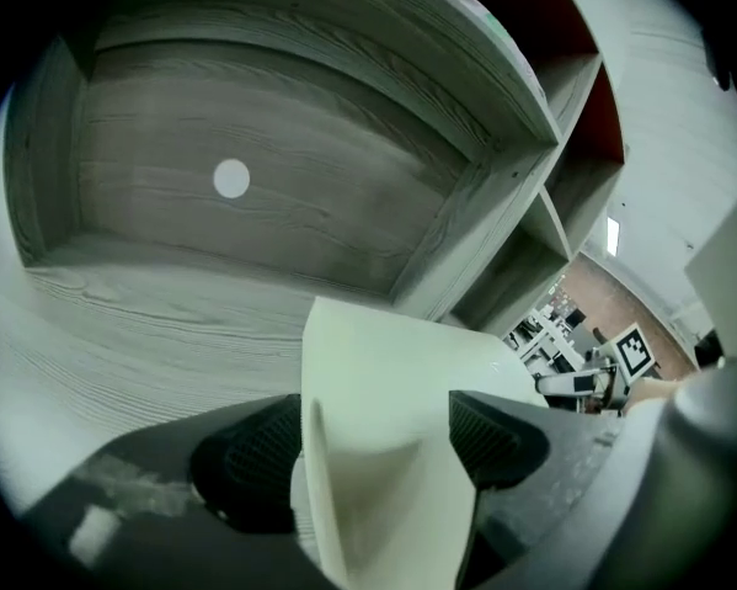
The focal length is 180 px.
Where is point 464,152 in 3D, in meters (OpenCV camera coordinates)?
(0.140, -0.214, 0.218)

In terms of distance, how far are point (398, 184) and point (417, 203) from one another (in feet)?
0.150

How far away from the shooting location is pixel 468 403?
6.7 centimetres

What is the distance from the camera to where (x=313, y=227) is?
0.253m

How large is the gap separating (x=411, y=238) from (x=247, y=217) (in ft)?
0.822

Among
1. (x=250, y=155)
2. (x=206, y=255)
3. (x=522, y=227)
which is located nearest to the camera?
(x=250, y=155)

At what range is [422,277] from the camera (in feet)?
0.950

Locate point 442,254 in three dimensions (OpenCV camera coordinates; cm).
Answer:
(10.9, -6.1, 26.0)

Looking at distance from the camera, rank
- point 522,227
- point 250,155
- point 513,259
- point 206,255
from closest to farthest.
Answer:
point 250,155 < point 206,255 < point 522,227 < point 513,259

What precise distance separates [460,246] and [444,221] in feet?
0.206

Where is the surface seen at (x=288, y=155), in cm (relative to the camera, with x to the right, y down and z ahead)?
(-9.8, -17.0, 18.8)

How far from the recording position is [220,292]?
191mm

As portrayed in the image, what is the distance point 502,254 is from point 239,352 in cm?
52.2

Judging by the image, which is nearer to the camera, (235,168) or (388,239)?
(235,168)

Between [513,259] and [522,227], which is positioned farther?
[513,259]

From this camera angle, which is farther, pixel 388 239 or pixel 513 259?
pixel 513 259

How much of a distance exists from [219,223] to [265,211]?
68 millimetres

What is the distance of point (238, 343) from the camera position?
0.158m

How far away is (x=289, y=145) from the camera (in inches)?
7.13

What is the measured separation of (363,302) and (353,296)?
0.78 inches

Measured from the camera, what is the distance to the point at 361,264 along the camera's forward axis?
1.019ft

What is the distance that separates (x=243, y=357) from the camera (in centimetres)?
15.0

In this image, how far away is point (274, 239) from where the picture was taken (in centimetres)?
24.9
